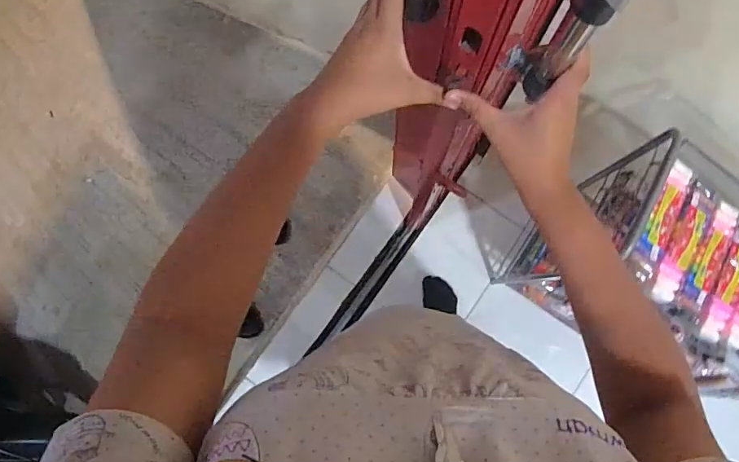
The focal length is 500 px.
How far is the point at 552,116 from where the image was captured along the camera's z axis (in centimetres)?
38.7

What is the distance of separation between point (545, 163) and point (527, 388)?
20.3 cm

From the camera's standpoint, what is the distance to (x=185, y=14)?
165.9 cm

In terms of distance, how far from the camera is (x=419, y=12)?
1.373 ft

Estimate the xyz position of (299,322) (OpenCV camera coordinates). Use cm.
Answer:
(-19.4, 25.6, 137.3)

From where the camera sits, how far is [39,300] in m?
1.52

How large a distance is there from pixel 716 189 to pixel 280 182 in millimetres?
673

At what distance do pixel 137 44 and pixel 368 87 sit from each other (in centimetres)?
165.1

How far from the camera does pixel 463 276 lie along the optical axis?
53.02 inches

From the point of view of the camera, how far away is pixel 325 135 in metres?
0.41

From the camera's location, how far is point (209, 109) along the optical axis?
63.78 inches

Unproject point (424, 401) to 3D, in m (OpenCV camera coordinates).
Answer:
(0.030, 0.097, 0.272)

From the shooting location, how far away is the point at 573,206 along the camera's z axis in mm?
405

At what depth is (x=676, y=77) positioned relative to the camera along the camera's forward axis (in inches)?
26.21

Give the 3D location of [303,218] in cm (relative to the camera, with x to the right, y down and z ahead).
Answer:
(-20.1, -3.6, 153.6)
